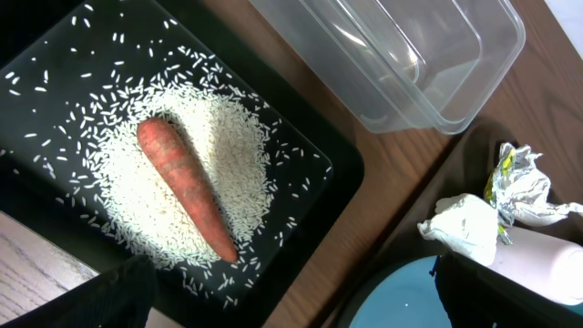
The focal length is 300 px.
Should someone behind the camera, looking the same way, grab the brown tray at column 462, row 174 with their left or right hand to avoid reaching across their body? Right
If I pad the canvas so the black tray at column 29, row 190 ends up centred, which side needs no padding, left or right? Right
